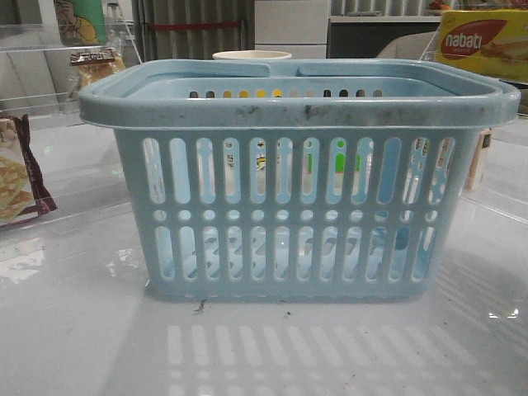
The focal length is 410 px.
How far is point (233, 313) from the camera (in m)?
0.349
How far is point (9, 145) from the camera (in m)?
0.469
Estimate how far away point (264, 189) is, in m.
0.305
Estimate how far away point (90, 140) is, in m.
0.810
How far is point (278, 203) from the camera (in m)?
0.311
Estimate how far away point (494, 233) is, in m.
0.466
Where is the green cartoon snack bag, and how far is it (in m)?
(80, 22), 0.589 m
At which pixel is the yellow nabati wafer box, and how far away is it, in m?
(493, 43), 0.581 m
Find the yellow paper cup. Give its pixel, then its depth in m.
(227, 55), 0.665 m
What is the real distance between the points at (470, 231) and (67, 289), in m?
0.434
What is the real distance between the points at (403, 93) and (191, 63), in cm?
23.8
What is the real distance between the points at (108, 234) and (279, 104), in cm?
30.3
